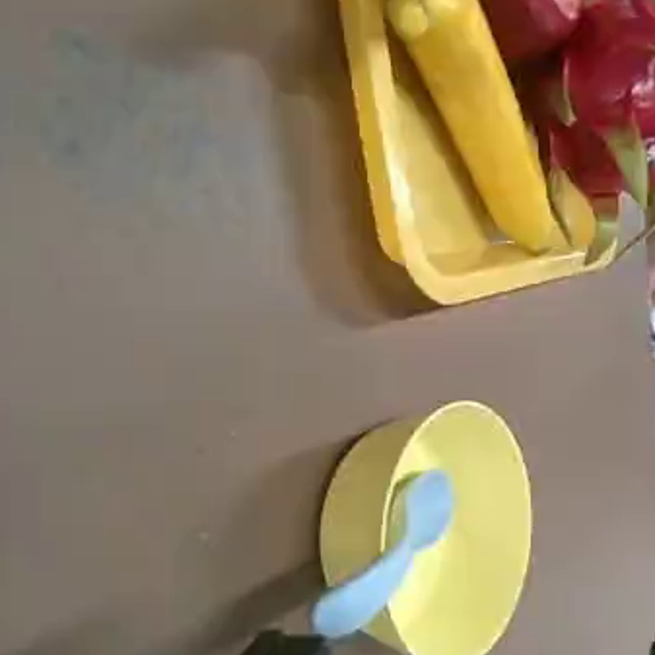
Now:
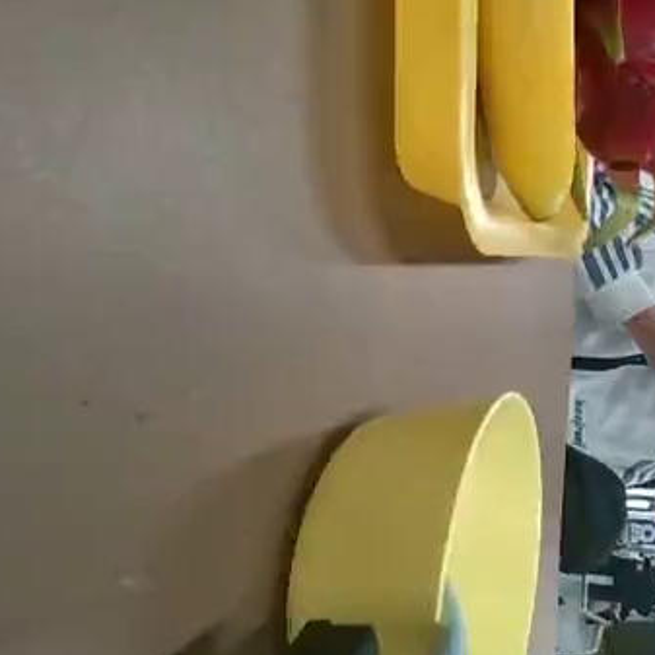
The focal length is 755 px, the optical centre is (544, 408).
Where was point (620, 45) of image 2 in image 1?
[570, 111]
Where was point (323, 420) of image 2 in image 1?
[340, 434]
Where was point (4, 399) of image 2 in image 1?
[123, 451]
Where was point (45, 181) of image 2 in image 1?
[129, 346]
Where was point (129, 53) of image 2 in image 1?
[165, 268]
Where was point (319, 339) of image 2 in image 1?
[328, 384]
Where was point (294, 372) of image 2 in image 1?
[309, 408]
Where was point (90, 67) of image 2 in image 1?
[145, 284]
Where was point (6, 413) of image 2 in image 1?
[125, 457]
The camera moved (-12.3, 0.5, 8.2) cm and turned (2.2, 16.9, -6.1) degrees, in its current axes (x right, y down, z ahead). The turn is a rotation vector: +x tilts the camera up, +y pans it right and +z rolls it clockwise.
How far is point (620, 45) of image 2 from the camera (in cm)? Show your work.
Match in image 1: (570, 111)
Lens distortion: small
Corrected for the turn = (570, 111) rotated by (-2.2, -16.9, 6.1) degrees = (375, 129)
Shift in x = 375 - 620 = -245 px
Pixels from centre = 375 - 544 = -169 px
Depth = (focal length × move right - pixels from centre × move ahead) / shift = (755 × (-12.3) - (-169) × 8.2) / (-245) = (-9286.5 - (-1385.8)) / (-245) = -7900.7 / (-245) = 32.2 cm
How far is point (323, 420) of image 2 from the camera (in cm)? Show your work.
Match in image 1: (340, 434)
Lens distortion: small
Corrected for the turn = (340, 434) rotated by (-2.2, -16.9, 6.1) degrees = (68, 431)
Shift in x = 68 - 323 = -255 px
Pixels from centre = 68 - 544 = -476 px
Depth = (focal length × move right - pixels from centre × move ahead) / shift = (755 × (-12.3) - (-476) × 8.2) / (-255) = (-9286.5 - (-3903.2)) / (-255) = -5383.3 / (-255) = 21.1 cm
